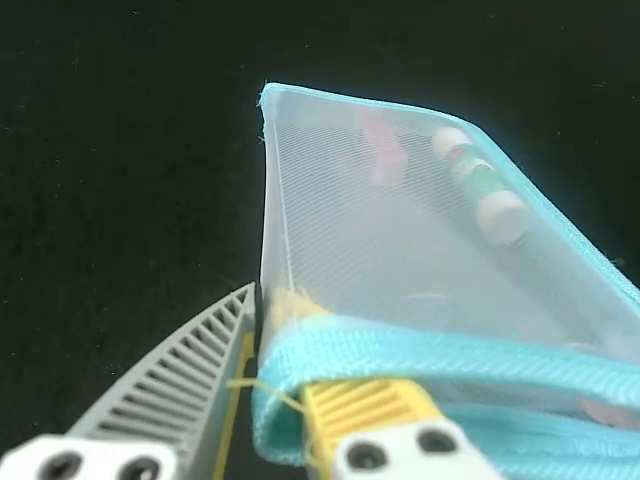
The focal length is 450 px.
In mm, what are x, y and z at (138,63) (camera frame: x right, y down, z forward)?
(-109, -109, 291)

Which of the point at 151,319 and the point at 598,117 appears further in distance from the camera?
the point at 598,117

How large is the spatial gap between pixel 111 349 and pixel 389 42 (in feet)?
0.875

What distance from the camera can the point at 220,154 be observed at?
268mm

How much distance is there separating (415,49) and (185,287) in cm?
23.0

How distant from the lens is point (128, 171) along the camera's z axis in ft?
0.844

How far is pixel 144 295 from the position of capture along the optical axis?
0.229 metres

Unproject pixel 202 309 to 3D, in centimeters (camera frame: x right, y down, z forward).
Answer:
(-5.3, 3.8, 22.8)

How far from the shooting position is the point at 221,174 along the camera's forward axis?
0.262m

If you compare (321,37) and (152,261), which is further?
(321,37)

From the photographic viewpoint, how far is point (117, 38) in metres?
0.299

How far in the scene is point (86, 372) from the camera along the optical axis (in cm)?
21.2

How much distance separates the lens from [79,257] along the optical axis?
23.5 cm

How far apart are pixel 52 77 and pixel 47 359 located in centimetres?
17.2

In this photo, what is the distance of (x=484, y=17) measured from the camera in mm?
345

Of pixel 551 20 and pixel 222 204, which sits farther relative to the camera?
pixel 551 20

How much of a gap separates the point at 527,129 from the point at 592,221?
71 mm

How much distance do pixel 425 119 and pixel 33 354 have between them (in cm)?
25.1

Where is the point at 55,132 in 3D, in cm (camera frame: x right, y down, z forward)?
(-14.6, -5.9, 26.4)

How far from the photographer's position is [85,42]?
295 mm

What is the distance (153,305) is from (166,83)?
0.470ft
